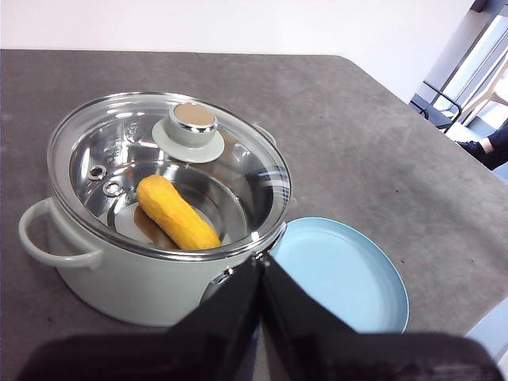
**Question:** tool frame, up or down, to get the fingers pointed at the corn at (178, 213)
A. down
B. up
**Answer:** A

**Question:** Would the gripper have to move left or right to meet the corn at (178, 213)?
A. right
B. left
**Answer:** B

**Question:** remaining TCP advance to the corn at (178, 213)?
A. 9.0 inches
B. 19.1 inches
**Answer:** A

